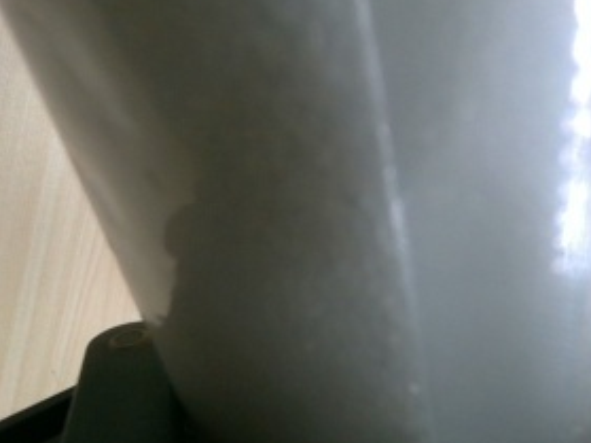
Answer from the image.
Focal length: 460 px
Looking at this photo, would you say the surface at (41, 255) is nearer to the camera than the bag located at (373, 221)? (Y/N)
N

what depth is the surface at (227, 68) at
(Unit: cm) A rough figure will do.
about 5 cm

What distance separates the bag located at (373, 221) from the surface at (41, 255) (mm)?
about 184 mm

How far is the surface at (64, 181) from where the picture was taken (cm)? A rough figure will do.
about 20 cm

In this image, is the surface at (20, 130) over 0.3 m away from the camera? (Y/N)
N

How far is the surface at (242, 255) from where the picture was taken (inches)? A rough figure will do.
about 2 in

